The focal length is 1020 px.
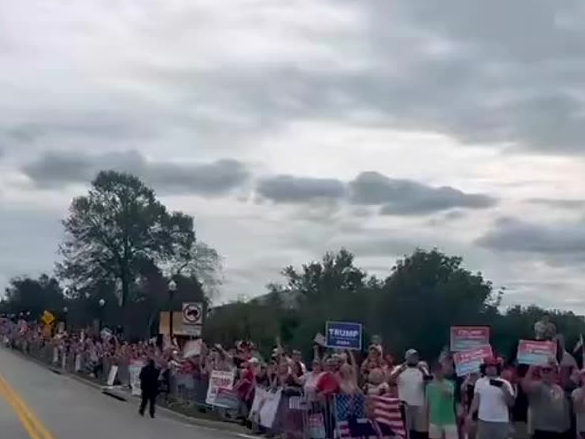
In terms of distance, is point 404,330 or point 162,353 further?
point 404,330

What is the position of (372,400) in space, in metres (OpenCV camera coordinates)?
(1.32, 3.03, 17.42)

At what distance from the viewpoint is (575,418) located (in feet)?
51.3

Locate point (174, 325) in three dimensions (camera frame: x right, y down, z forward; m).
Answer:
(-4.79, 4.33, 41.47)

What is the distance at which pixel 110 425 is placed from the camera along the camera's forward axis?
72.3 ft

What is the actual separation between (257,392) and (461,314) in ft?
64.0

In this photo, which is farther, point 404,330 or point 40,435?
point 404,330

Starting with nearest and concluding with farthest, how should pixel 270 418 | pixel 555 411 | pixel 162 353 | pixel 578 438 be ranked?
pixel 555 411, pixel 578 438, pixel 270 418, pixel 162 353

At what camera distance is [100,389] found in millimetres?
39652

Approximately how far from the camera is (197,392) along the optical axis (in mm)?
27732

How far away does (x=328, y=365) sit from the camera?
19.2m

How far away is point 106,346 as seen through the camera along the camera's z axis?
47268 mm

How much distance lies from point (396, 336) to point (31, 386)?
1448cm

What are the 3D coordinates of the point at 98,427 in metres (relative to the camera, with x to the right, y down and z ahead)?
(-4.09, 4.41, 21.31)

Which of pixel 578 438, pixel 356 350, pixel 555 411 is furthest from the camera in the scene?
pixel 356 350

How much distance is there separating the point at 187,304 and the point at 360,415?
14.9 metres

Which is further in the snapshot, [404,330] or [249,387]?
[404,330]

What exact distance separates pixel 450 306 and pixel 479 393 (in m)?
27.6

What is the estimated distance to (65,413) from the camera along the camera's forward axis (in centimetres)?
2469

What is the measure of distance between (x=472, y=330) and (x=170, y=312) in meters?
21.7

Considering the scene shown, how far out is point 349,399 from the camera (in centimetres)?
1795

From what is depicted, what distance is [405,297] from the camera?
43.4 metres

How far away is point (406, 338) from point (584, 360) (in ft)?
75.4
